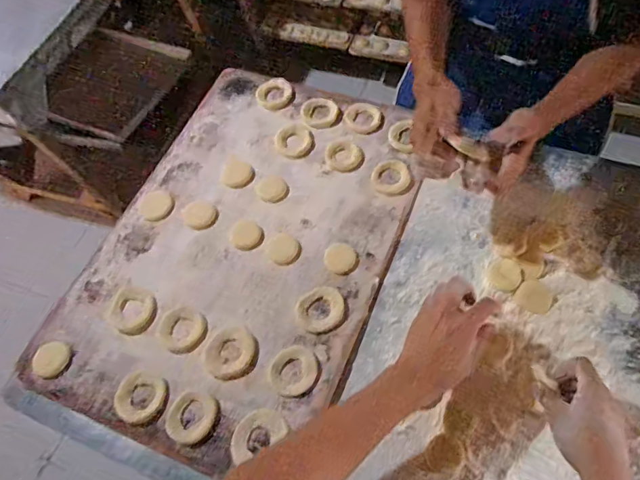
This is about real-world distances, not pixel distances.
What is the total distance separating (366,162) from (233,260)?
25.8 cm

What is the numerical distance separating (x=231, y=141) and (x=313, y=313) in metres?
0.345

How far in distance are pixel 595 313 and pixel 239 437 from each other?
0.480 meters

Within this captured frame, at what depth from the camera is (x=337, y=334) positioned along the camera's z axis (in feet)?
2.066

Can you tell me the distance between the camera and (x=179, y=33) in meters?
1.852

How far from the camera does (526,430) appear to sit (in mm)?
539

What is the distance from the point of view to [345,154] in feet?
2.509

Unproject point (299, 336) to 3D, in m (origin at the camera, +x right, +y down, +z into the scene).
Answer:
(-0.026, 0.129, 0.636)

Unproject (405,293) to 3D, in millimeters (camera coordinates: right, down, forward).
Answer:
(121, 75, 647)

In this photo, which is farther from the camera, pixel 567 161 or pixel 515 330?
pixel 567 161

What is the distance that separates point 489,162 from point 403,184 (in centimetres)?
18.9

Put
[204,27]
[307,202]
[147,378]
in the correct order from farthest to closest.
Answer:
[204,27]
[307,202]
[147,378]

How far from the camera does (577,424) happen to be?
455 mm

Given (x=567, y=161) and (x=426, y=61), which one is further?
(x=567, y=161)

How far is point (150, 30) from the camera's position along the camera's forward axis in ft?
5.757

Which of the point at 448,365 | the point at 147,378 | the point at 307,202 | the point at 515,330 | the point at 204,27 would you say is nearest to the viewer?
the point at 448,365

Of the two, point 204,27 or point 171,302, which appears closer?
point 171,302

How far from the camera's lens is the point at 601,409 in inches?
17.85

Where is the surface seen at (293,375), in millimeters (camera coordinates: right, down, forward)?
(-32, 175, 614)

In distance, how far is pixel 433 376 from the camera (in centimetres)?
49.6

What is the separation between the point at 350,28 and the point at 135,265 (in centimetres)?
153.7

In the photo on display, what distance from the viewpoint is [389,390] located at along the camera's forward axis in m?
0.500

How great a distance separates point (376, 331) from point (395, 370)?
125mm
